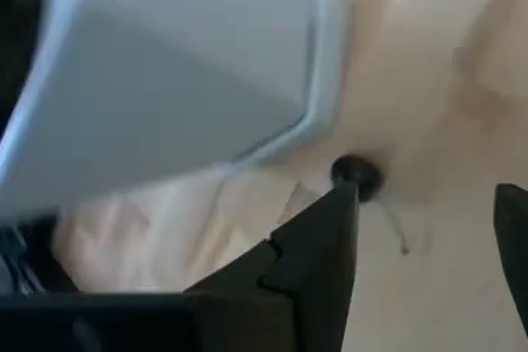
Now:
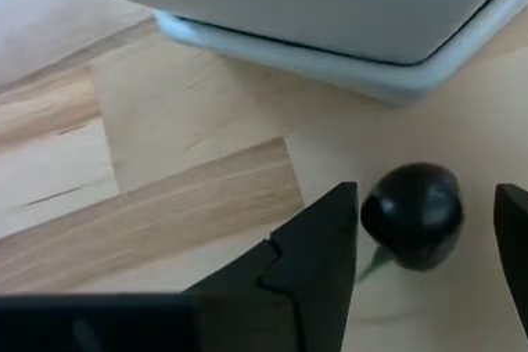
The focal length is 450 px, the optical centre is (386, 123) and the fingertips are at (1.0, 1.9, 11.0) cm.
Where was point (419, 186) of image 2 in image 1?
[348, 164]
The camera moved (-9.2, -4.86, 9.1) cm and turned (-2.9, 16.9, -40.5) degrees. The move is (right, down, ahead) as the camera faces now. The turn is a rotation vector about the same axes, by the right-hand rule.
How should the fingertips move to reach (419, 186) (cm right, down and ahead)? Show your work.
Match in image 1: (348, 164)
Lens distortion: small
Without the rotation = (348, 164) rotated by (2.9, -16.9, 40.5) degrees = (207, 60)
Disparity in x = 207 − 419 = -212 px
Pixels from centre = 207 − 386 = -179 px
Depth = (focal length × move right − pixels from centre × move ahead) / disparity = (450 × (-9.2) − (-179) × 9.1) / (-212) = (-4140 − (-1628.9)) / (-212) = -2511.1 / (-212) = 11.8 cm
Right of the camera = (x − centre x) × depth / focal length = (419 − 386) × 11.8 / 450 = 0.9 cm
Down from the camera = (y − centre y) × depth / focal length = (186 − 123) × 11.8 / 450 = 1.7 cm
From the fingertips = (right, down, depth) − fingertips = (0.9, 1.7, 11.8) − (1.0, 1.9, 11.0) = (-0.1, -0.2, 0.8) cm
Between the fingers? maybe
